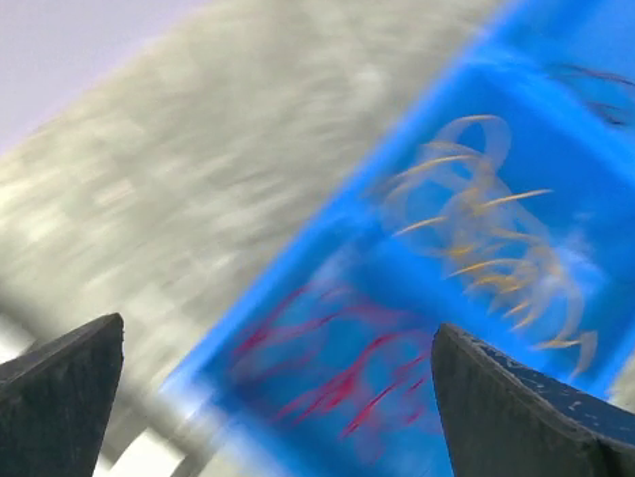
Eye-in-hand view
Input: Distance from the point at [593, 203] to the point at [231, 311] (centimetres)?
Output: The estimated distance from the point at [593, 203] to the point at [231, 311] is 27 centimetres.
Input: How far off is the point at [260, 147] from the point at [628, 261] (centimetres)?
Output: A string stretched from the point at [628, 261] to the point at [260, 147] would measure 31 centimetres.
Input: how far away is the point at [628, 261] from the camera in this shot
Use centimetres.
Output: The range from the camera to the point at [628, 261] is 42 centimetres.
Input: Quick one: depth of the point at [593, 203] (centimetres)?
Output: The camera is separated from the point at [593, 203] by 39 centimetres.
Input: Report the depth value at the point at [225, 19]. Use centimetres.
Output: The distance from the camera to the point at [225, 19] is 49 centimetres.
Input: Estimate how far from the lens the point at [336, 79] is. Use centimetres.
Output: The point at [336, 79] sits 48 centimetres from the camera.
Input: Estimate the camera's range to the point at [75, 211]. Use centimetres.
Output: From the viewpoint of this photo, the point at [75, 211] is 43 centimetres away.
